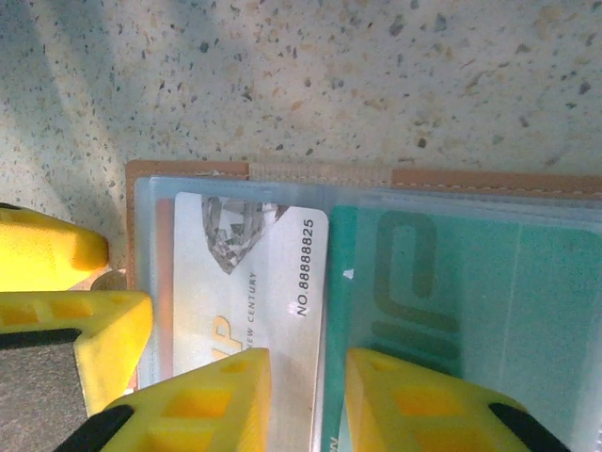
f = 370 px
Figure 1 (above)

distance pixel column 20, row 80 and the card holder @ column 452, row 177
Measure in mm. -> 212
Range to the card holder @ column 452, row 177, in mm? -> 82
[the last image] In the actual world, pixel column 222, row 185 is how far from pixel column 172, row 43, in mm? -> 59
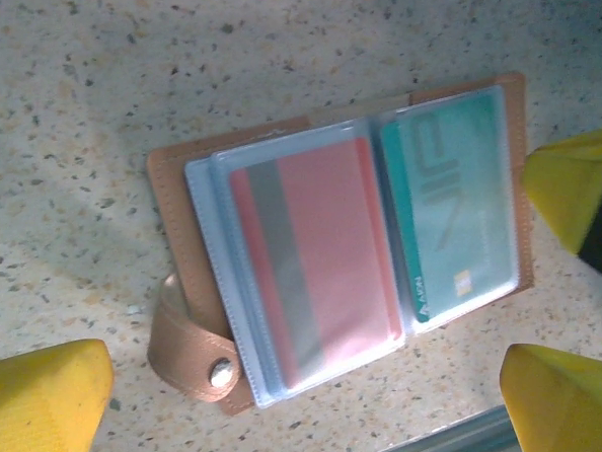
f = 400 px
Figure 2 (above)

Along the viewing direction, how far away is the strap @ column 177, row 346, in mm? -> 126
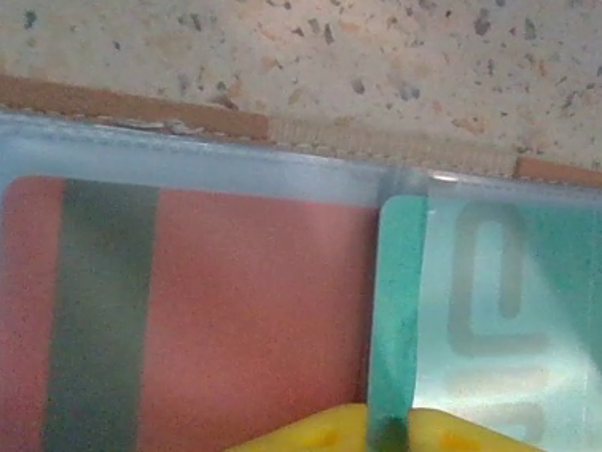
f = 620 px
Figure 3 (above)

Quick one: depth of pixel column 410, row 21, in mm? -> 99
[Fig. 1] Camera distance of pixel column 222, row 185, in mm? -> 103
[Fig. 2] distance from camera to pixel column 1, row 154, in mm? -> 116
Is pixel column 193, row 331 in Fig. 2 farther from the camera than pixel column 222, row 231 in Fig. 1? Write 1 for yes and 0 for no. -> 1
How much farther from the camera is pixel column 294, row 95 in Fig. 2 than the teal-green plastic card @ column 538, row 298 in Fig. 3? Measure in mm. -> 44
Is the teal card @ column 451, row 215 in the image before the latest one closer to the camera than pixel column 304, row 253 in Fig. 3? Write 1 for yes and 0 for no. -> 0
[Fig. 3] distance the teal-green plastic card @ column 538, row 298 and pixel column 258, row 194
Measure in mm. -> 49
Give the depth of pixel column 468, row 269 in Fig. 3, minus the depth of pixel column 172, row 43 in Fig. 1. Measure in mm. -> -28
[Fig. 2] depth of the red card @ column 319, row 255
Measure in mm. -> 146
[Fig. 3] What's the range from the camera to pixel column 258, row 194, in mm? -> 89
